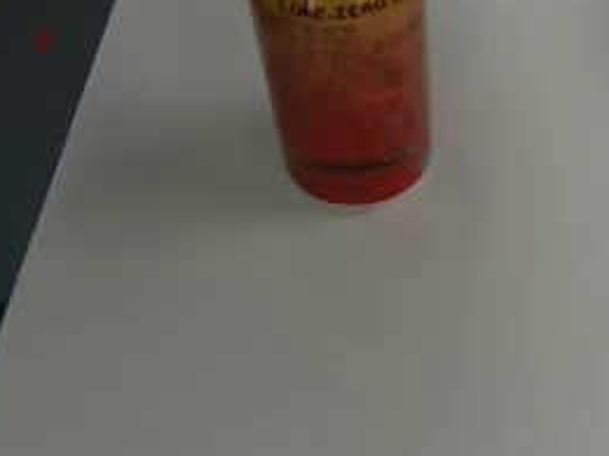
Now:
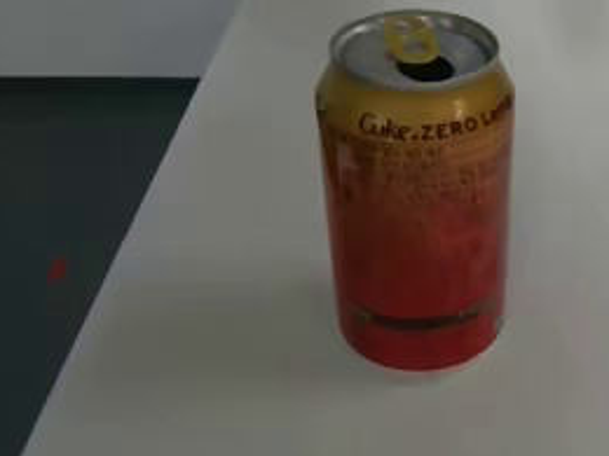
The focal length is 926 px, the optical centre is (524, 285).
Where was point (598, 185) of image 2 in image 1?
[532, 17]
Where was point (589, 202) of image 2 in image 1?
[521, 35]
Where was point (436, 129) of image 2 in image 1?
[349, 10]
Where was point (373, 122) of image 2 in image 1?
[291, 3]
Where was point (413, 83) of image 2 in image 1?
out of view
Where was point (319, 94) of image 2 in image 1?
out of view
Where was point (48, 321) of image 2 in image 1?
[37, 92]
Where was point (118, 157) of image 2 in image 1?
out of view
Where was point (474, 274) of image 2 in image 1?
[395, 126]
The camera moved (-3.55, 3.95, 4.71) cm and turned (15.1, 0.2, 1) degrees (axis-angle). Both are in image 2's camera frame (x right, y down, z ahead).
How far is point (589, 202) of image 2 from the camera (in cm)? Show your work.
In image 1: (521, 35)
Lens distortion: small
With the camera's turn undone = (521, 35) rotated by (-15.1, -0.2, -1) degrees = (516, 285)
Shift in y = 285 − 202 = 83 px
Pixels from centre = 285 − 285 = 0 px
Depth = (focal length × move down − pixels from centre × move ahead) ÷ shift = (926 × 3.95 − 0 × 4.71) ÷ 83 = (3657.7 − 0) ÷ 83 = 3657.7 ÷ 83 = 44.1 cm
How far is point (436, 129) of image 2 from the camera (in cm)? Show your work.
In image 1: (349, 10)
Lens distortion: small
With the camera's turn undone = (349, 10) rotated by (-15.1, -0.2, -1) degrees = (350, 265)
Shift in y = 265 − 129 = 136 px
Pixels from centre = 265 − 285 = -20 px
Depth = (focal length × move down − pixels from centre × move ahead) ÷ shift = (926 × 3.95 − (-20) × 4.71) ÷ 136 = (3657.7 − (-94.2)) ÷ 136 = 3751.9 ÷ 136 = 27.6 cm
